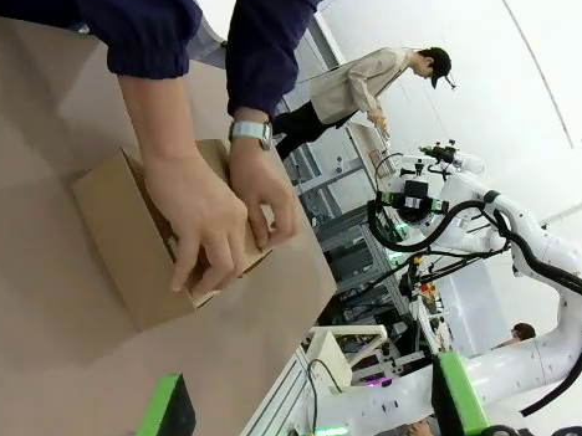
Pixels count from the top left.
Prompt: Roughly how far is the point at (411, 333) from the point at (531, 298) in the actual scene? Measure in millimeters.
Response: About 1920mm, straight-line.

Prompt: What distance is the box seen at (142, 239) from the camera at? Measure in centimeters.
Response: Maybe 44.0cm.

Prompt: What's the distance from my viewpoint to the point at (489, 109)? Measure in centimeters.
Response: 387.1cm or so.

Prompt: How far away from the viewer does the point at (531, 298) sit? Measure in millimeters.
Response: 3921mm or so.

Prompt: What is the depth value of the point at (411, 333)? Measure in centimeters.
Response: The point at (411, 333) sits about 280.7cm away.

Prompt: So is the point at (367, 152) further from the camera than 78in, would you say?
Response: Yes.

